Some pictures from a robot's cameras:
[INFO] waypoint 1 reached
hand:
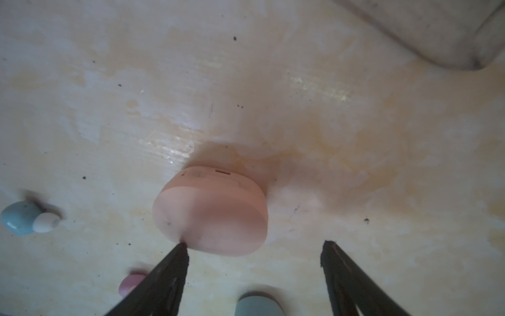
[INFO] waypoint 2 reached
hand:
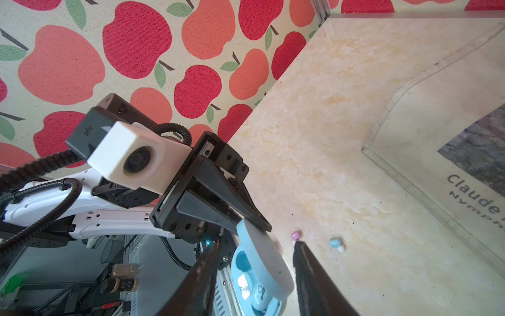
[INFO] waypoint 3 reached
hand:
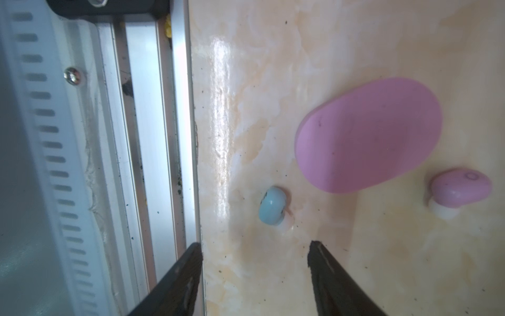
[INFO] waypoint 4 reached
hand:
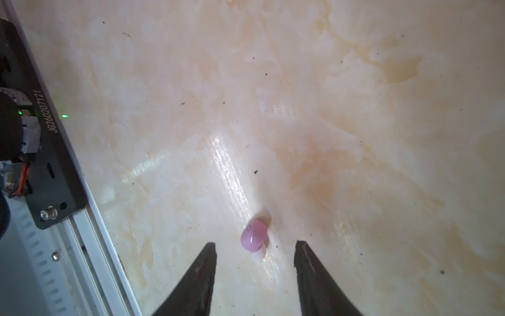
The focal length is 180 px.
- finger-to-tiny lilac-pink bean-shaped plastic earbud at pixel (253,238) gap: 0.028 metres
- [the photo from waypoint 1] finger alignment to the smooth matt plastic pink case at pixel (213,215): 0.021 metres left, then 0.024 metres up
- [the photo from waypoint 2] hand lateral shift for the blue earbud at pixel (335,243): 0.153 metres right
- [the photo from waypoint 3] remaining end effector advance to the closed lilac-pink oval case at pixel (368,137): 0.009 metres
